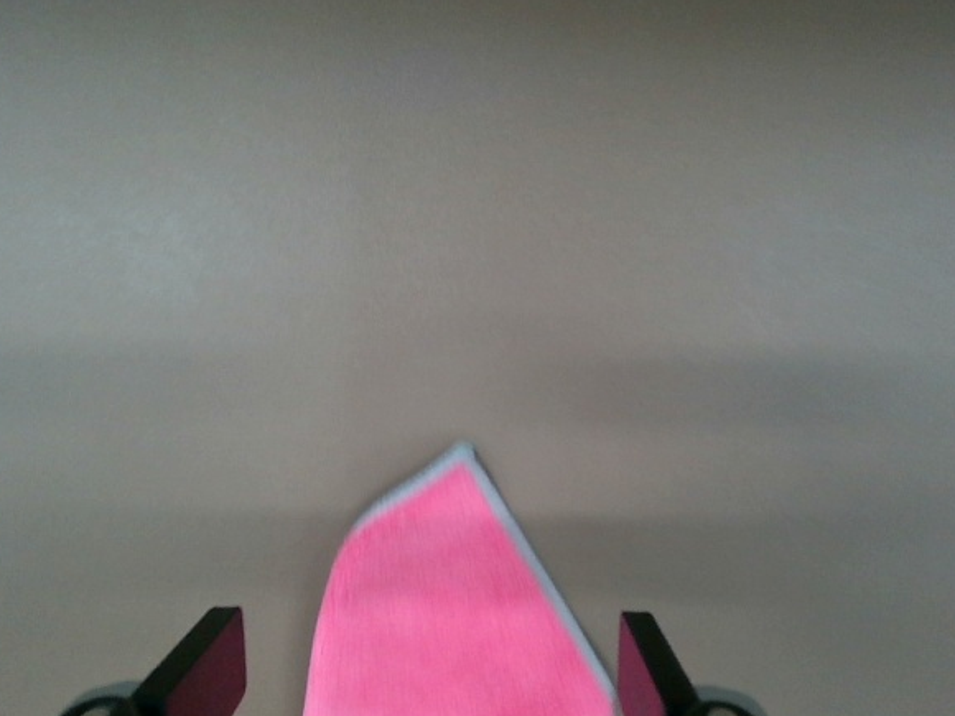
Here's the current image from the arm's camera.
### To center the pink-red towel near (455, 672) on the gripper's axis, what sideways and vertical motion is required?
0.001 m to the right, 0.077 m down.

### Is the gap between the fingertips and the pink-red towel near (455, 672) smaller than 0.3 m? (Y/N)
Y.

